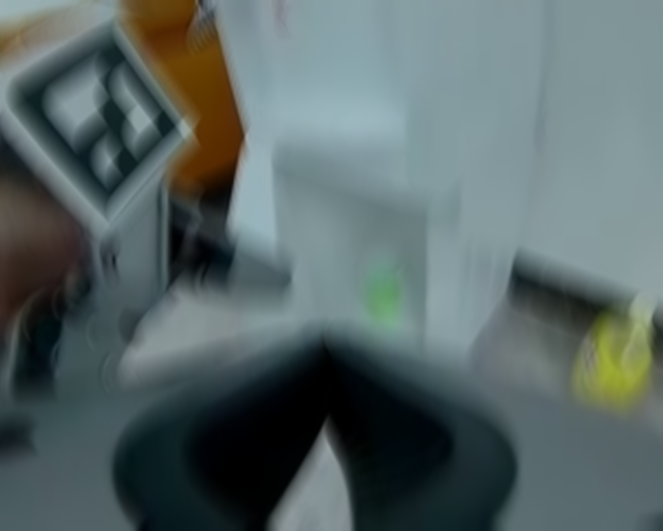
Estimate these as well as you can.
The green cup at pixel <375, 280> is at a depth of 563mm.
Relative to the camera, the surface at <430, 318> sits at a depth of 424mm.
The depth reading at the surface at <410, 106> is 216mm.
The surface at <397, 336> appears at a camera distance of 564mm.
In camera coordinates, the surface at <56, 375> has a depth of 119mm.
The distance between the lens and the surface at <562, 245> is 493mm.
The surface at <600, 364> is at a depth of 390mm.
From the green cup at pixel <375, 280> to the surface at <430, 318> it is 154mm.
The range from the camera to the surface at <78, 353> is 125mm.
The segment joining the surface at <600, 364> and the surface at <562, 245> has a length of 200mm.
